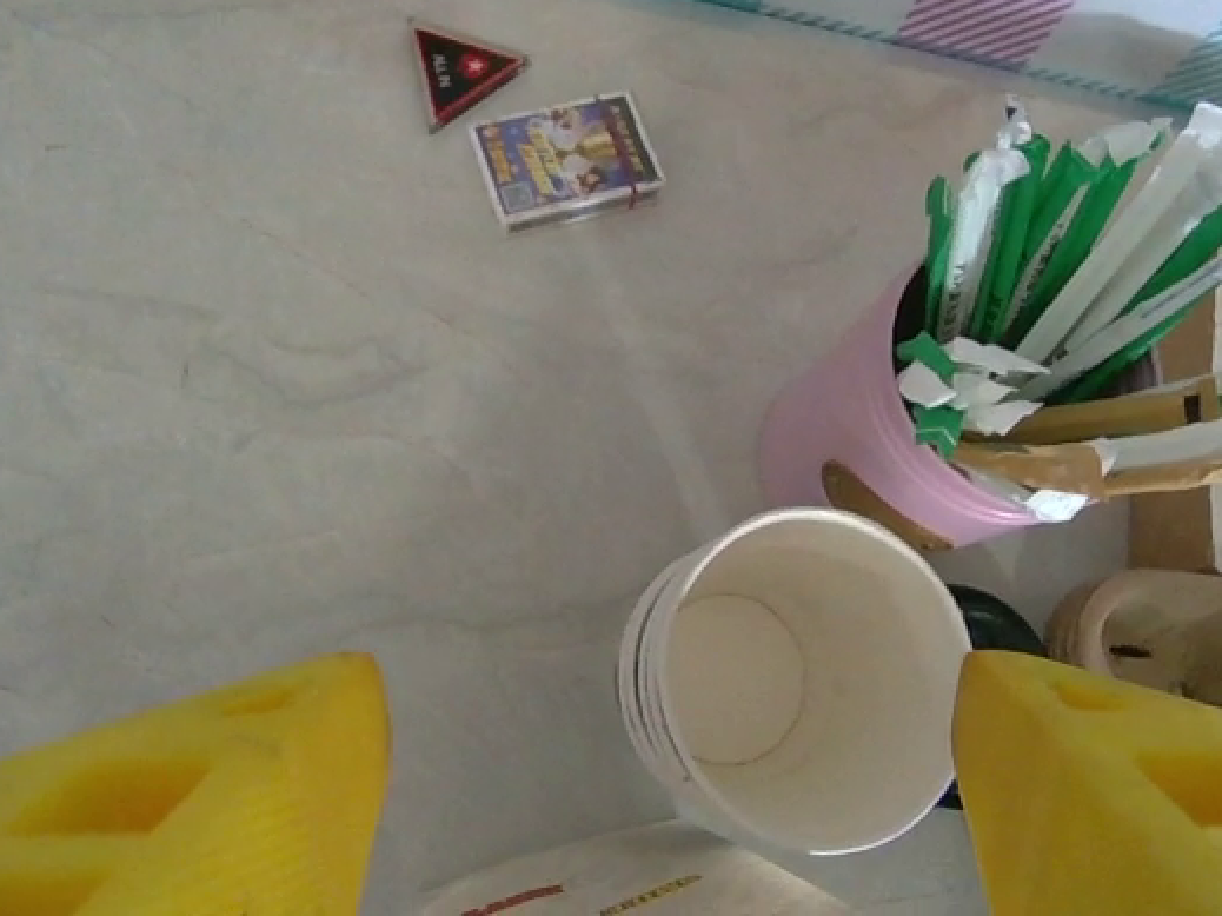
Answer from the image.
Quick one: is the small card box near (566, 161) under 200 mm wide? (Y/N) Y
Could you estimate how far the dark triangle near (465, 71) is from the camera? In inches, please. About 19.3 in
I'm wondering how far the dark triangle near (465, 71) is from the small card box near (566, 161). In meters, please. About 0.079 m
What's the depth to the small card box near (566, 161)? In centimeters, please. About 47.0 cm
